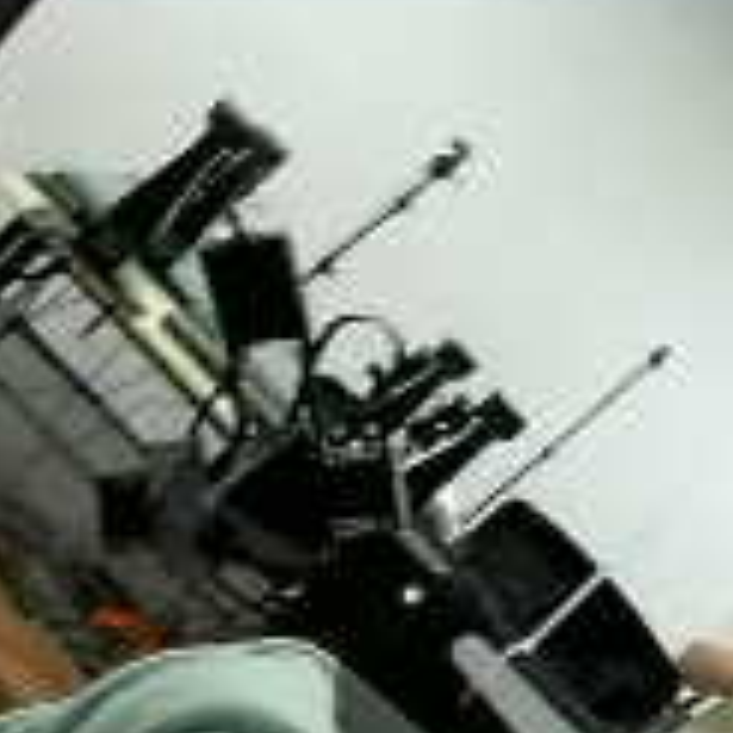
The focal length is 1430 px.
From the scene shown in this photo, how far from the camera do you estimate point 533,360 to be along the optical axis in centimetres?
427.1

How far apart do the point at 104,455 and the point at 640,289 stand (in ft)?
5.472

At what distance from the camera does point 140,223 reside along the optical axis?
10.443 feet

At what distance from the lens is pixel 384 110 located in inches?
164.96

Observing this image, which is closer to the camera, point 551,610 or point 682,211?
point 551,610

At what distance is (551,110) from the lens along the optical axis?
423.0 cm

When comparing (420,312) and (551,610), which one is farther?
(420,312)

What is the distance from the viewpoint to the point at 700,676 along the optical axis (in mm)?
2539

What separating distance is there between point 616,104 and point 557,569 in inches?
102.46

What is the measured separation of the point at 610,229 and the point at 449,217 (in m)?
0.474

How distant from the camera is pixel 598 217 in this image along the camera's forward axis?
426.3cm

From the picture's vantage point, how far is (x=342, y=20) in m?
4.159

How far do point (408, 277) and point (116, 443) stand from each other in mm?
1052

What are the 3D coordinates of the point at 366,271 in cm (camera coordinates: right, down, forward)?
(-0.1, -27.6, 421.5)

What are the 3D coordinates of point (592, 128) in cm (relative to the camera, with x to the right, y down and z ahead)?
(65.1, -68.4, 424.4)

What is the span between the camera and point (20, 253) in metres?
3.282

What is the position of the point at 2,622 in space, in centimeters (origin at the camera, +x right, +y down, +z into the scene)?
(-27.3, 19.2, 105.5)

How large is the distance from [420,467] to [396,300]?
1.071m

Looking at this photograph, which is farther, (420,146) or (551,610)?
(420,146)

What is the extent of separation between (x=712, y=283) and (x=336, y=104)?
3.997 ft

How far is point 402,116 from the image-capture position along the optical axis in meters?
4.197
